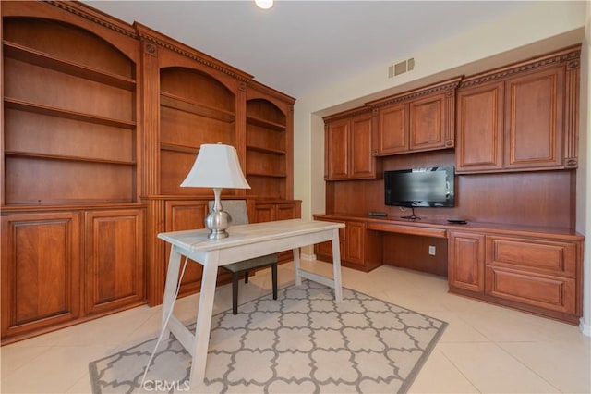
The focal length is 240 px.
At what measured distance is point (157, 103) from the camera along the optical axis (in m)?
2.40

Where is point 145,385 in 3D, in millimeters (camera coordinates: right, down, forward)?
(-849, 1064, 1336)

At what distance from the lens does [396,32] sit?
2328mm

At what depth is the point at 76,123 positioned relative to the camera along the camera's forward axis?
7.17 feet

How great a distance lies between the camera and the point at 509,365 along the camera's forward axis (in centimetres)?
149

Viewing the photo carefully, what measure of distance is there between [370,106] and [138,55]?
2.83 metres

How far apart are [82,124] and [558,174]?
4.66m

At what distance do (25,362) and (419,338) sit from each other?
2.69 m

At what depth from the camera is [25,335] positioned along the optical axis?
1753 millimetres

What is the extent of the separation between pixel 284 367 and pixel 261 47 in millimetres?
2939

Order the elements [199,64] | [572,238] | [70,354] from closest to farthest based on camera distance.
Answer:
[70,354] < [572,238] < [199,64]

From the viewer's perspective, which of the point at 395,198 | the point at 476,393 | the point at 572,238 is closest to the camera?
the point at 476,393

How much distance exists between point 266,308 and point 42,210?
1955 millimetres

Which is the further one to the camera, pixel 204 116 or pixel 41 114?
pixel 204 116

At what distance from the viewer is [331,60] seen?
285 cm

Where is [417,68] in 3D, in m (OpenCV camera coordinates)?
(1.38, -1.44, 2.66)

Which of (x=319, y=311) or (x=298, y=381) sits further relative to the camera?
(x=319, y=311)

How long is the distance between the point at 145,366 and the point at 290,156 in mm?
3166

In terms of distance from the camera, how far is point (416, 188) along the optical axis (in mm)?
3092

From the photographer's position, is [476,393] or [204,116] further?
[204,116]

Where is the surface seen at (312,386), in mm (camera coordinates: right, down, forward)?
(96, 1066, 1332)

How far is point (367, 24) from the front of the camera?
7.30 ft

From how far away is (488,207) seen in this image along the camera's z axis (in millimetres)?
2729
